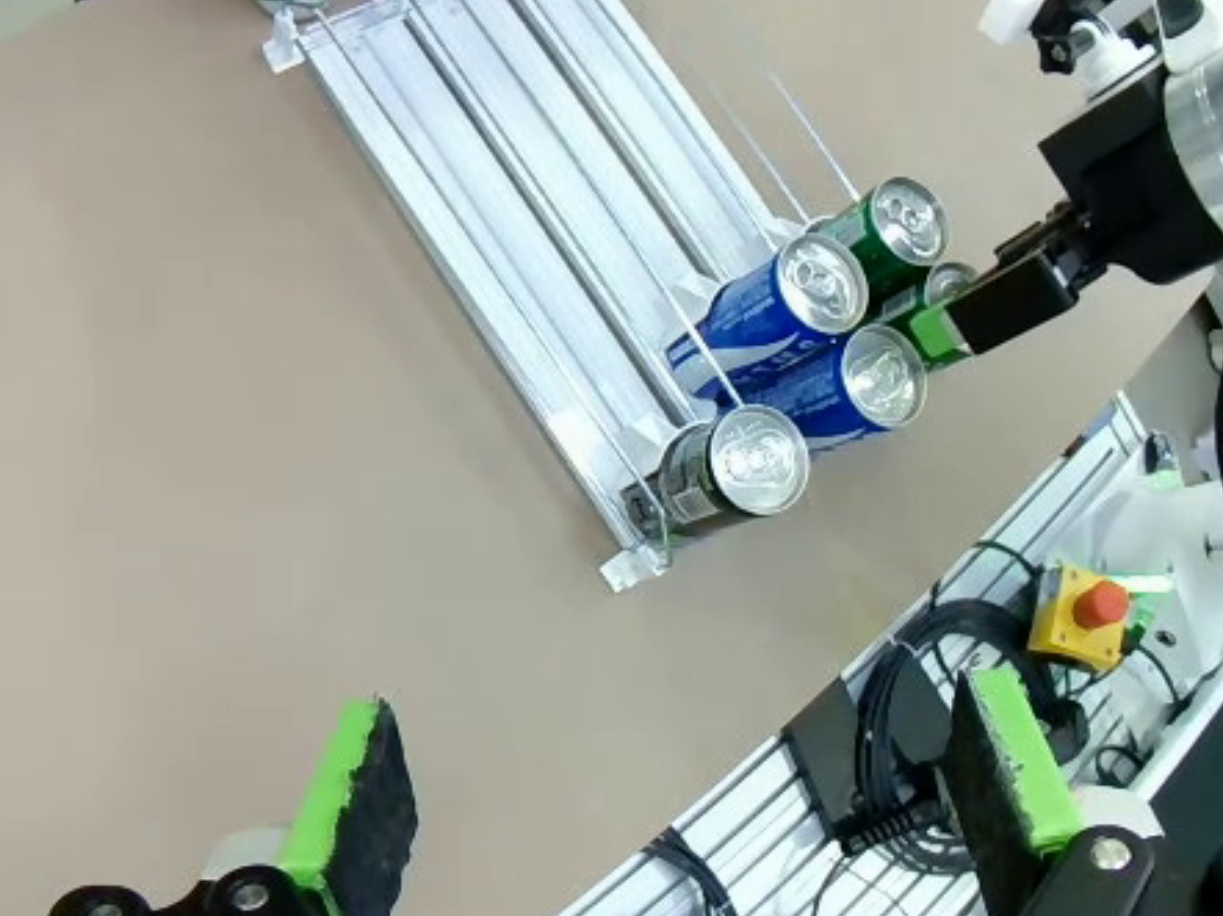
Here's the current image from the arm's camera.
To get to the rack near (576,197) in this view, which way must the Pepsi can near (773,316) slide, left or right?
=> Left
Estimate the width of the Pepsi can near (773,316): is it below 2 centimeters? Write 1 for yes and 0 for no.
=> 0
